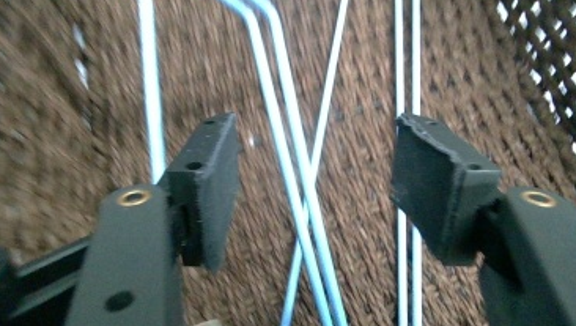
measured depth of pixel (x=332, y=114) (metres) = 0.188
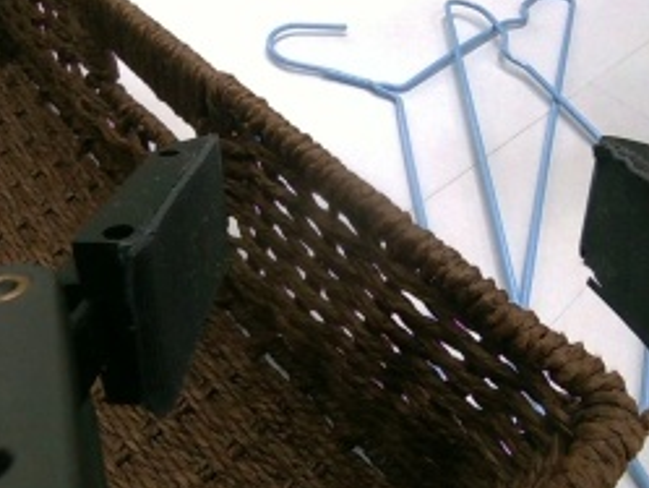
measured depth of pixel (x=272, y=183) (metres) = 0.178
